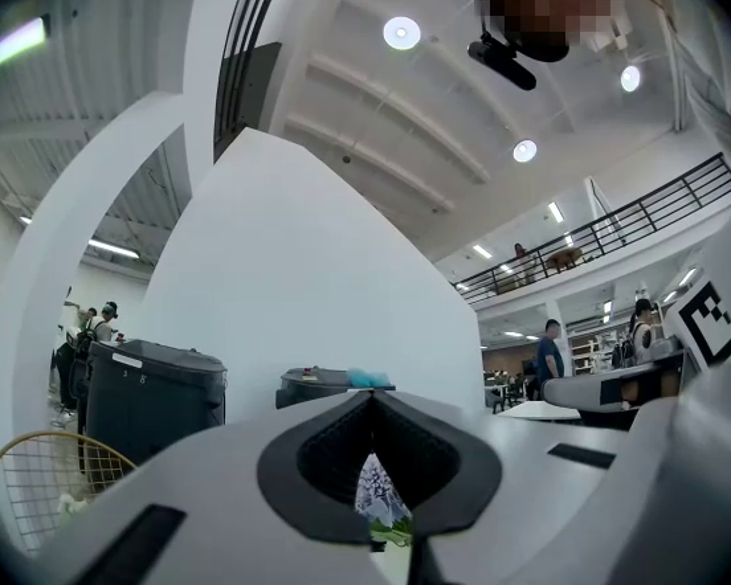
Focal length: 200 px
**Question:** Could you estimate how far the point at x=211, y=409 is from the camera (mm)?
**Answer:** 634

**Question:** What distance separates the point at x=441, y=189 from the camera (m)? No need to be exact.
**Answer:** 6.06

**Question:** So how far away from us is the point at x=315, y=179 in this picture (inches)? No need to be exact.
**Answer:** 88

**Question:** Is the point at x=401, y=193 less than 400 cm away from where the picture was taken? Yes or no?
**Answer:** no

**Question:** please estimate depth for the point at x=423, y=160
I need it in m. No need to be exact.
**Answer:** 5.17

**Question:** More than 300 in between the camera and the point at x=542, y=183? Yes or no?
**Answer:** no

